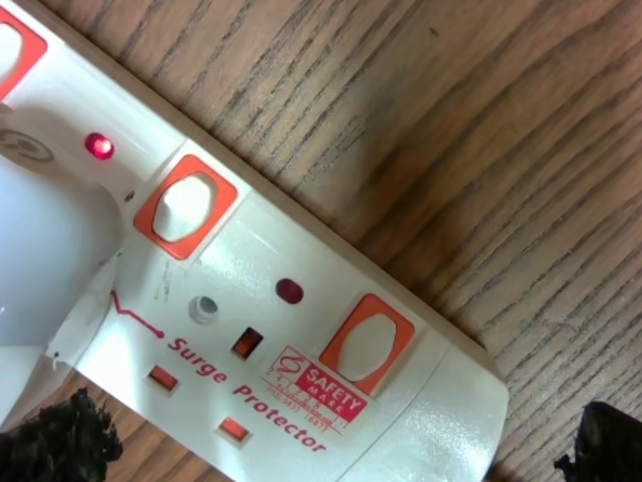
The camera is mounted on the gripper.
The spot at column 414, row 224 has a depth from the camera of 13.3 cm.
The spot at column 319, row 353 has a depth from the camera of 11.7 cm.
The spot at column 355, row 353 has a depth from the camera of 11.7 cm.
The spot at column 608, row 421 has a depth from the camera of 8.2 cm.
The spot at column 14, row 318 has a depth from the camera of 8.7 cm.
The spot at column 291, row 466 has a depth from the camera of 12.4 cm.
